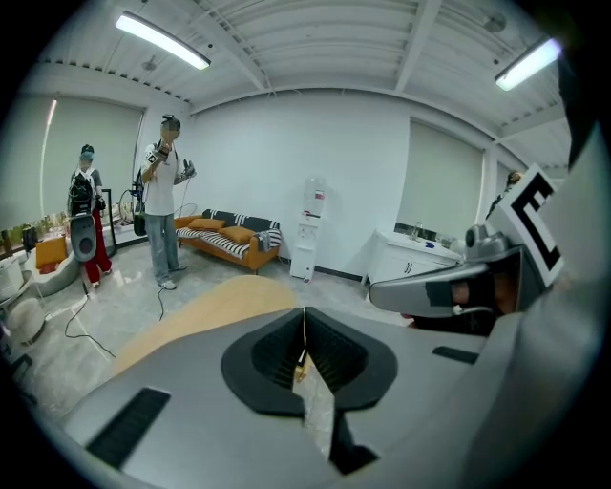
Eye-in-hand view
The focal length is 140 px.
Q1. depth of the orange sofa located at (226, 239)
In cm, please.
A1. Its depth is about 173.6 centimeters.

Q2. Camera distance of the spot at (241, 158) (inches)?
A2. Around 79.0 inches.

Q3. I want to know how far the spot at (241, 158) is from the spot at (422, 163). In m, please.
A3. Somewhere around 2.705 meters.

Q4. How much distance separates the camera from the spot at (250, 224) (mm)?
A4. Estimated at 2120 millimeters.

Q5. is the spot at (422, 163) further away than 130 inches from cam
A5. No

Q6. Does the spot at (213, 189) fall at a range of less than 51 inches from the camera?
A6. No

